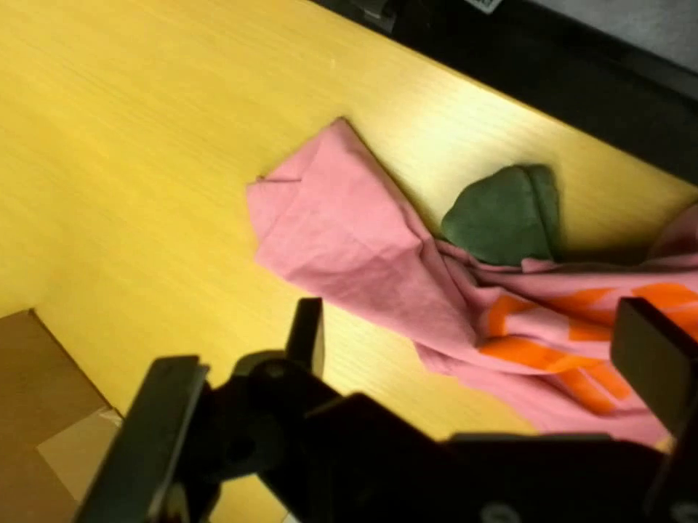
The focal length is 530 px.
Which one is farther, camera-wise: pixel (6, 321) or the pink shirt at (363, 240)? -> pixel (6, 321)
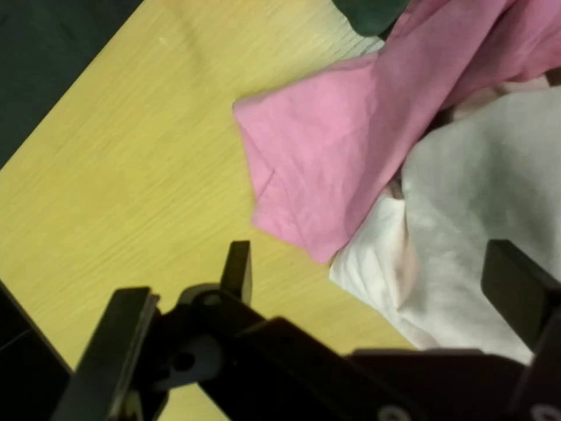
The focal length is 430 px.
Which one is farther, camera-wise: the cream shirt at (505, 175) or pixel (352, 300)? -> pixel (352, 300)
